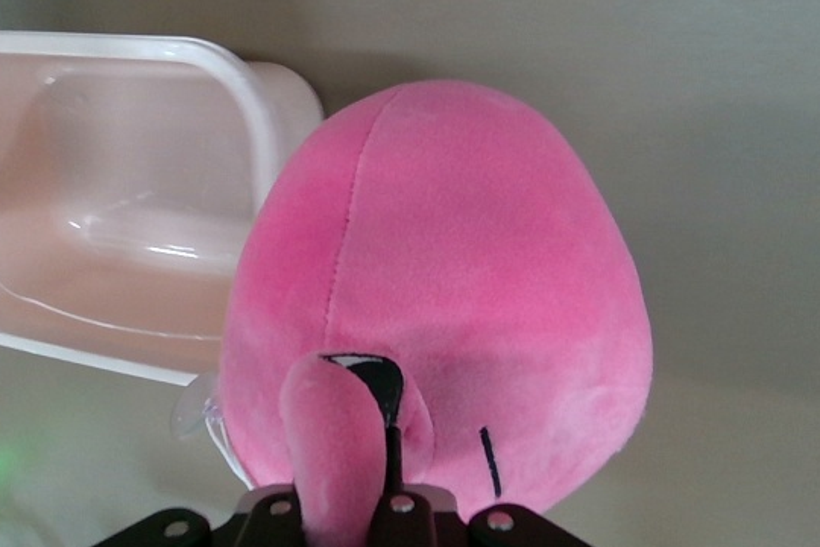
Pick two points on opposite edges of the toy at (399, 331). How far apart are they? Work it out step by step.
Real span ≈ 15.4 cm
Edges: (223, 419), (615, 224)
Apparent span = √((615 - 223)² + (419 - 224)²) = 438 px
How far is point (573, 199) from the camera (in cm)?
20.5
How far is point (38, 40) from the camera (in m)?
0.353
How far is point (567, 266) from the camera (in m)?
0.186
